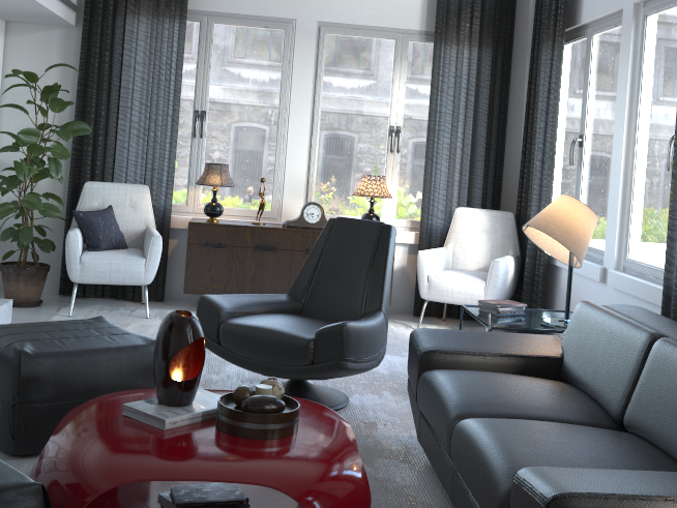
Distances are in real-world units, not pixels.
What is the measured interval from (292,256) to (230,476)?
3.80 metres

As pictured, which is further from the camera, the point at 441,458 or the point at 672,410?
the point at 441,458

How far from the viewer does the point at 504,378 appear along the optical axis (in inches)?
133

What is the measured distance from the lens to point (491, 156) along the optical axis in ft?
21.7

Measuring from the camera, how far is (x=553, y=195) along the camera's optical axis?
6.33 metres

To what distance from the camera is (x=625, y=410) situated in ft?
9.86

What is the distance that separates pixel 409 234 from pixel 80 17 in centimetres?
281

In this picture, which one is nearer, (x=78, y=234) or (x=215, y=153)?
(x=78, y=234)

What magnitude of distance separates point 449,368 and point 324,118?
3408 millimetres

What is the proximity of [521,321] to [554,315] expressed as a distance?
34 cm

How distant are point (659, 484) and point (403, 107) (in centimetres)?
478

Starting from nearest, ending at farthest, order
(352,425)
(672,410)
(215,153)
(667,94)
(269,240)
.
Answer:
(672,410), (352,425), (667,94), (269,240), (215,153)

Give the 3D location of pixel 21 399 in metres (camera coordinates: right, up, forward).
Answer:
(-1.09, -0.50, 3.24)

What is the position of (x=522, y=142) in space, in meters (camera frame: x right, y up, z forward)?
(1.37, 0.83, 6.76)

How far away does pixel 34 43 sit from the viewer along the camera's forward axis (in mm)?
6394

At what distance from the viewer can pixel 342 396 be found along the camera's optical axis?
14.0 ft

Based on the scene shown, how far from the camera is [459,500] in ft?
9.46

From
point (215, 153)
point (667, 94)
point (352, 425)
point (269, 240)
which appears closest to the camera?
point (352, 425)

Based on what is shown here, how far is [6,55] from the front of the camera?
639 centimetres

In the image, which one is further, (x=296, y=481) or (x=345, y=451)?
(x=345, y=451)

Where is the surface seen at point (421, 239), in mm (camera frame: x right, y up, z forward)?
(602, 107, 6632)

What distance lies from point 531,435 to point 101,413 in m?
1.28

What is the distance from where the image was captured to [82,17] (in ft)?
21.0
